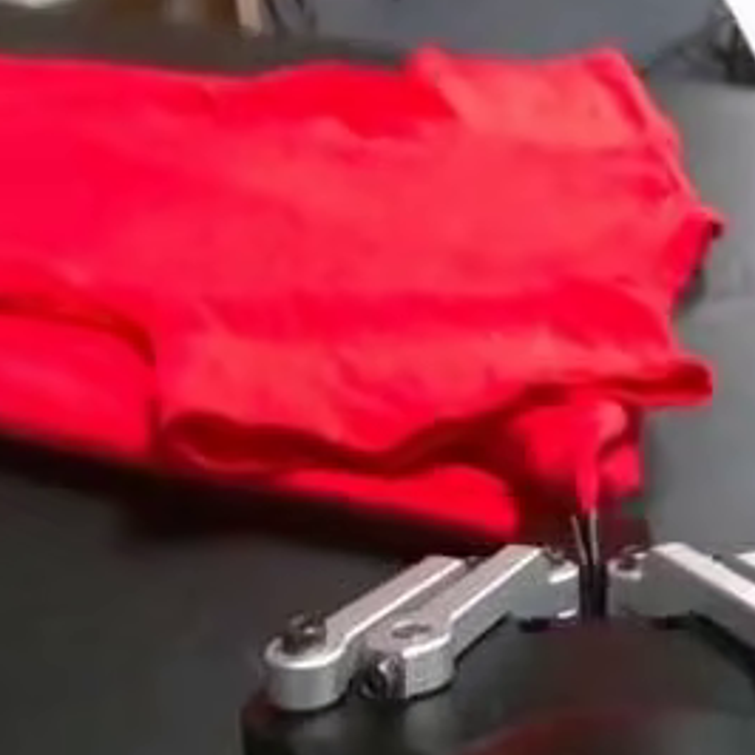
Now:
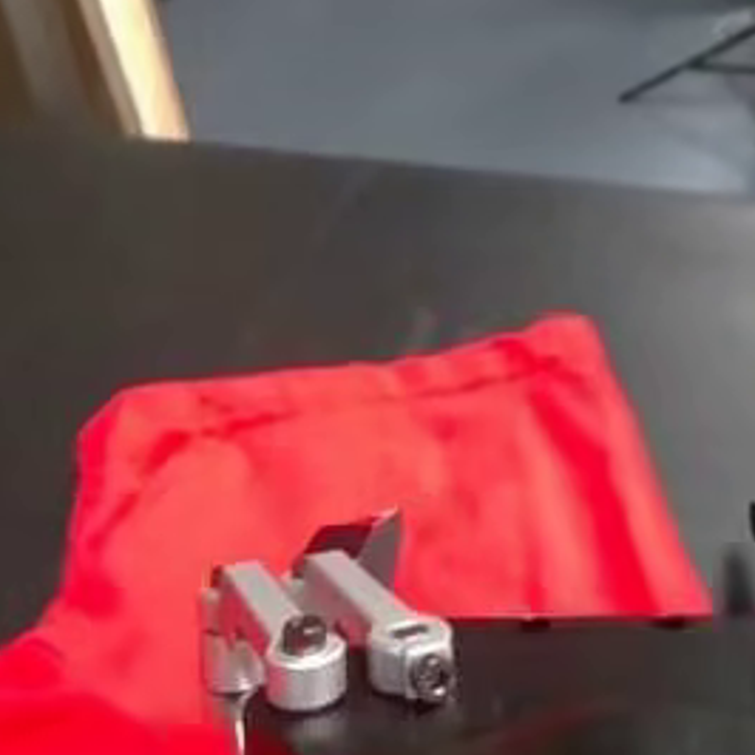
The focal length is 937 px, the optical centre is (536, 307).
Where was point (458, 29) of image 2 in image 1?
hidden
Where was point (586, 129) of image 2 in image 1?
hidden
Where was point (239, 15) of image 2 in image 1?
hidden
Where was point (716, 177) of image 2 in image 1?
hidden
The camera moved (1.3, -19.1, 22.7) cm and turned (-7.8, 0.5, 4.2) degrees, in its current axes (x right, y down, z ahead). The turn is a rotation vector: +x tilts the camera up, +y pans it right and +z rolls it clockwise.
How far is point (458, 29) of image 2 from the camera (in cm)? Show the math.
In image 1: hidden, so can't triangulate
Depth by eye ≈ 258.7 cm
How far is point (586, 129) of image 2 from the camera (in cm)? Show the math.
In image 1: hidden, so can't triangulate
Depth by eye ≈ 211.3 cm
